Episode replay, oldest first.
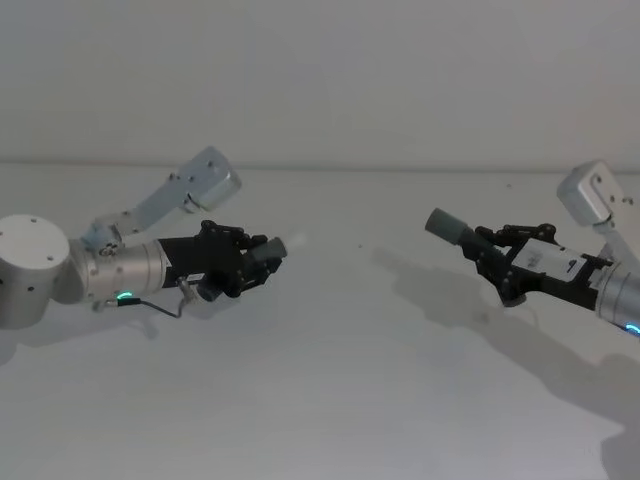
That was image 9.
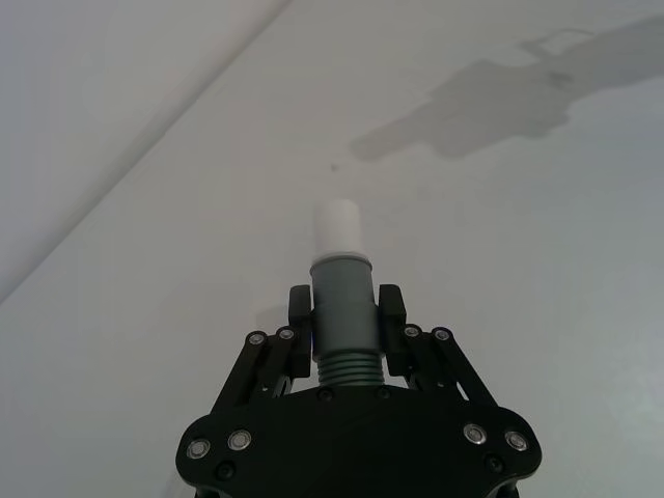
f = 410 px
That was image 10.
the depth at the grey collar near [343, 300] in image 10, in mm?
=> 150 millimetres
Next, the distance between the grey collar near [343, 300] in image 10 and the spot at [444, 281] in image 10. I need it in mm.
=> 117 millimetres
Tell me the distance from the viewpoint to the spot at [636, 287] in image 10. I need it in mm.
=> 233 millimetres
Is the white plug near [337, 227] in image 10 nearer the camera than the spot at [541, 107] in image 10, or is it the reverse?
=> the white plug near [337, 227] in image 10
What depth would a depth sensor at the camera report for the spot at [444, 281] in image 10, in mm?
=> 247 millimetres
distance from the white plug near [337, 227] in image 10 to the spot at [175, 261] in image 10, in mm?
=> 167 millimetres
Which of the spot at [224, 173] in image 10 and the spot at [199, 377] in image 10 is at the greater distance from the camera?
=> the spot at [224, 173] in image 10
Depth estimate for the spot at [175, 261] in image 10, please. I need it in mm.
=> 294 millimetres
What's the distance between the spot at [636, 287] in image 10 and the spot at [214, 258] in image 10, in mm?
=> 266 millimetres
